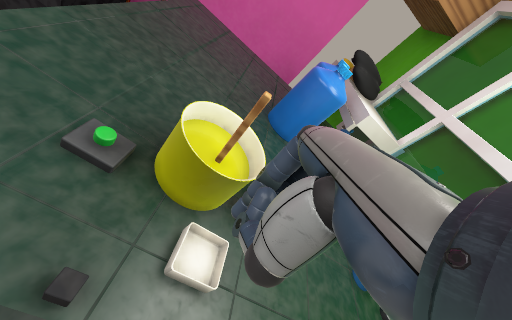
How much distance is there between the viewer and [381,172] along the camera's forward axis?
0.225 feet

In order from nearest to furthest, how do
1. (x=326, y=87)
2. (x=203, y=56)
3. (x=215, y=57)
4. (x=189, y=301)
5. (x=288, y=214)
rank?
1. (x=288, y=214)
2. (x=189, y=301)
3. (x=326, y=87)
4. (x=203, y=56)
5. (x=215, y=57)

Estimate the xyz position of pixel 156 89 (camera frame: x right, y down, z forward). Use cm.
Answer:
(-37.2, -26.4, 78.9)

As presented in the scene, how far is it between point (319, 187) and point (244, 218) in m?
0.065

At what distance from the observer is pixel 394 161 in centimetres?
7.7

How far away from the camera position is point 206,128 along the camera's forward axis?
657mm

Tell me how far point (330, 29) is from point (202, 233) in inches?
76.27

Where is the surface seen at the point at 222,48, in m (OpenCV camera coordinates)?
(-0.230, -0.766, 1.448)

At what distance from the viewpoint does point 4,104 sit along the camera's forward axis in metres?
0.454

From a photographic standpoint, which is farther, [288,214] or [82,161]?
[82,161]

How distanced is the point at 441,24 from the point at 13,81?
258.4 cm

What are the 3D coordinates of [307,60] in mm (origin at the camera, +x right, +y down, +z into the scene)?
(476, -919, 1948)

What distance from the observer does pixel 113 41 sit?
78.5 centimetres

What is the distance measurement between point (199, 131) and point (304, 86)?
2.307 feet

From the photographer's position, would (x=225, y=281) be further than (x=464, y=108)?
No

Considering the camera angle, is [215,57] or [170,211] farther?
[215,57]

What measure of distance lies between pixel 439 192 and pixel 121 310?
0.522m

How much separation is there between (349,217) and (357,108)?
5.255 ft

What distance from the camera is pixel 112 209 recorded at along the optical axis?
0.474m

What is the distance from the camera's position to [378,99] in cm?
188.6

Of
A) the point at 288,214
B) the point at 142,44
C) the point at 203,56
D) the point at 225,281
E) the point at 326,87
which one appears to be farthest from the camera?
the point at 203,56

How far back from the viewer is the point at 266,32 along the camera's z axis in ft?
6.097

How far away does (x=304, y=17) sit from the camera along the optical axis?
175.2 cm
